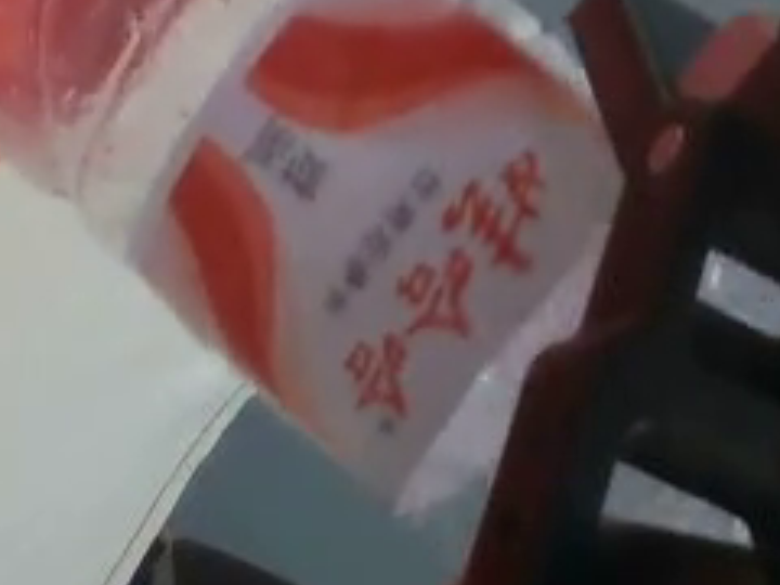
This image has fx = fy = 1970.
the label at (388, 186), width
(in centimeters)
About 4.6 cm
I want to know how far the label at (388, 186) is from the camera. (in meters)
About 0.230 m
